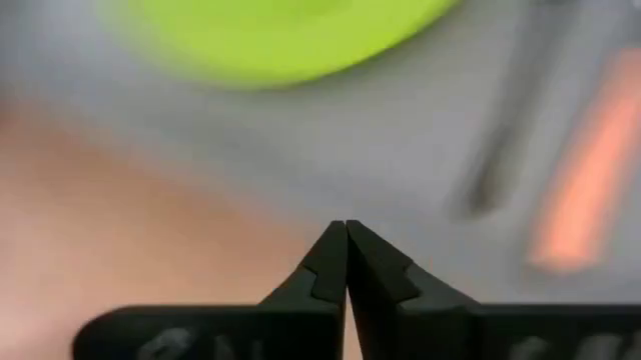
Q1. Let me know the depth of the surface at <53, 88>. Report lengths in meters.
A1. 0.205 m

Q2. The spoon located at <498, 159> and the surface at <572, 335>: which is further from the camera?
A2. the spoon located at <498, 159>

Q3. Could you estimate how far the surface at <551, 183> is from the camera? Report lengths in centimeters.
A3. 16.1 cm

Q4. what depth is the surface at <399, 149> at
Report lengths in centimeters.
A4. 17.5 cm

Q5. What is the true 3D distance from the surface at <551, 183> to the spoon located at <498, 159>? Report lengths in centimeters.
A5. 2.7 cm

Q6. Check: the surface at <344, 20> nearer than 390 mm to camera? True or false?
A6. true

